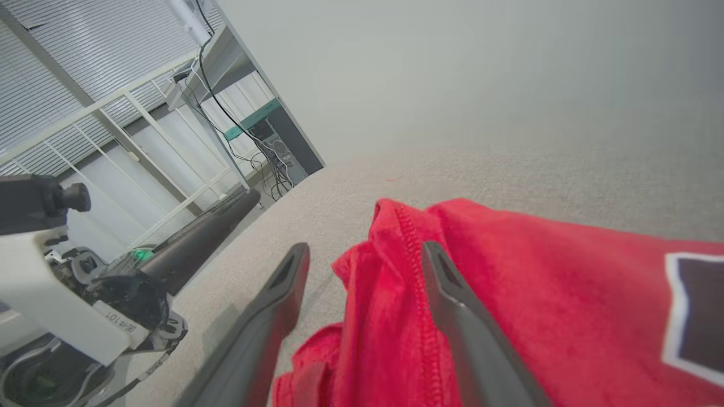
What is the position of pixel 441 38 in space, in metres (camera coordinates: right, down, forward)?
(0.157, -0.358, 0.529)

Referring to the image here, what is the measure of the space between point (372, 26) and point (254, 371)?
27.51 inches

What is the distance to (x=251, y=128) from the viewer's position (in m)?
1.32

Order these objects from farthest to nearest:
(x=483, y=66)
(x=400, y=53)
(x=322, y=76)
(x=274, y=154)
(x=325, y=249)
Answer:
1. (x=274, y=154)
2. (x=322, y=76)
3. (x=400, y=53)
4. (x=483, y=66)
5. (x=325, y=249)

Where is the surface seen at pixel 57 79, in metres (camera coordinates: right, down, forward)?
(-1.761, -0.844, 1.535)

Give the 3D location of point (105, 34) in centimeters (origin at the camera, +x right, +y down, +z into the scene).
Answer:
(-157.5, -118.0, 164.5)

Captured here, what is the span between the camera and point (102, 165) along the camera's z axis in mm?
1758

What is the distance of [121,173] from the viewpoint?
5.956 feet

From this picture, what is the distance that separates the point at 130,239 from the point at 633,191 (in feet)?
7.97

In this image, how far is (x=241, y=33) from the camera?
82.5cm

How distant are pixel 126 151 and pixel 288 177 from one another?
1193mm

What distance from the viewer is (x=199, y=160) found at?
2074 millimetres

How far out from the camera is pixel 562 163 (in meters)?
0.21

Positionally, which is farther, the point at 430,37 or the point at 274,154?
the point at 274,154

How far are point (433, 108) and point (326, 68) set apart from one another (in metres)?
0.31

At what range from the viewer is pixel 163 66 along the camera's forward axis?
1864 millimetres

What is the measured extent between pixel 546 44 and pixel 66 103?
237.6 centimetres

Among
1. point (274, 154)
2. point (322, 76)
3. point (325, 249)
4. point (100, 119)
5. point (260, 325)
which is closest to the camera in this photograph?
point (260, 325)

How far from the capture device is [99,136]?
1.73 meters

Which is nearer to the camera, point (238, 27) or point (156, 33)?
point (238, 27)

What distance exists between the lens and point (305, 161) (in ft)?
5.00

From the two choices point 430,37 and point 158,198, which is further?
point 158,198

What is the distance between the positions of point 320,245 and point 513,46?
1.511ft
